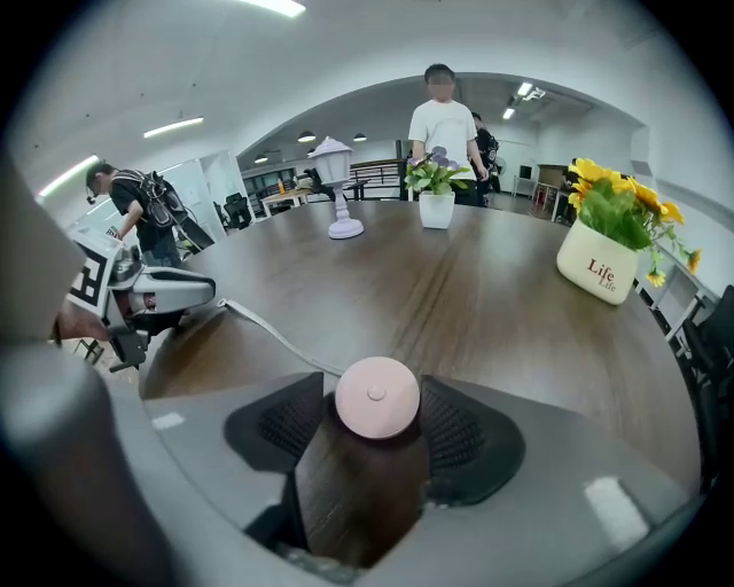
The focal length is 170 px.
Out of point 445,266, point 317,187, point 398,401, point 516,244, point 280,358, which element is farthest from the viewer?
point 317,187

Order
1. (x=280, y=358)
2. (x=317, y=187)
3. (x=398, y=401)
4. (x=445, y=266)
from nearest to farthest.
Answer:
1. (x=398, y=401)
2. (x=280, y=358)
3. (x=445, y=266)
4. (x=317, y=187)

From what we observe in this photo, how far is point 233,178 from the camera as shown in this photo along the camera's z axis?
3561 millimetres

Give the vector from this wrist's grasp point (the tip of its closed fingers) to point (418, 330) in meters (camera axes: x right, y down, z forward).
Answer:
(0.049, -0.018, 0.038)

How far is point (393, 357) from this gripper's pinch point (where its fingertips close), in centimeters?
3.3

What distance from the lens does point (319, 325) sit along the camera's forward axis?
0.162 m

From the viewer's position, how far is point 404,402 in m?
0.087

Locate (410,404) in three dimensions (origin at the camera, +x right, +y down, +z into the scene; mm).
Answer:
(23, 65, 86)

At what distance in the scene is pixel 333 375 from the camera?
12.0 centimetres

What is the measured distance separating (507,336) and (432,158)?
12.03 inches

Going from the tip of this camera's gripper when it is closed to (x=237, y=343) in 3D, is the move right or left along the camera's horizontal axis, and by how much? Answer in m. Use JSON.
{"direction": "left", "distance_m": 0.130}

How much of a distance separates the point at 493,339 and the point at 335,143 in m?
0.364

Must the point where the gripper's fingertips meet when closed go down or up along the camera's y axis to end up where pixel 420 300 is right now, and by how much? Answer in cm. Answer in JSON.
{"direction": "up", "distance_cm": 4.2}

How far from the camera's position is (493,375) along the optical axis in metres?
0.101

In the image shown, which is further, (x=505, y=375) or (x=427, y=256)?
(x=427, y=256)

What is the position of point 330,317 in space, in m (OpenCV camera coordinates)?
(-0.039, 0.027, 0.170)

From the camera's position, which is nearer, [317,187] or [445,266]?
[445,266]

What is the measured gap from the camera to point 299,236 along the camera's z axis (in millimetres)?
398

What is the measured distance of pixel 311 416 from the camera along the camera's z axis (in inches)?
3.00

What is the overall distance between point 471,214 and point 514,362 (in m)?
0.438

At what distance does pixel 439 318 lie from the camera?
15.2 cm

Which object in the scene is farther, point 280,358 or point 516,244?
point 516,244

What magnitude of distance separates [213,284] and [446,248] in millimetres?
348

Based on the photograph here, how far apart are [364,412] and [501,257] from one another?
0.276 m

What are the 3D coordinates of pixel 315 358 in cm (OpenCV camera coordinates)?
(-4.4, 5.6, 13.3)

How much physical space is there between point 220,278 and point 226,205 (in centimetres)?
404.4

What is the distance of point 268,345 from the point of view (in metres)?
0.147
